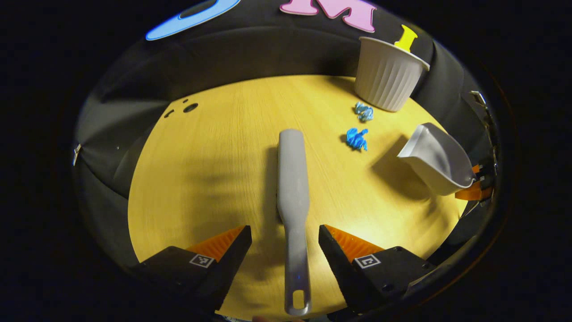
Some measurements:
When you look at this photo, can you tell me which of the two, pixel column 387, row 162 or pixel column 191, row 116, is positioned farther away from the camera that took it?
Pixel column 191, row 116
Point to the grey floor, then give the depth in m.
I don't see any grey floor in this image.
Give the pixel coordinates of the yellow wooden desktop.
column 214, row 179
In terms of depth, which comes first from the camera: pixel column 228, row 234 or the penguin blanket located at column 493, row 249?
I don't see any penguin blanket in this image.
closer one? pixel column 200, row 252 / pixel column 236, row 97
Pixel column 200, row 252
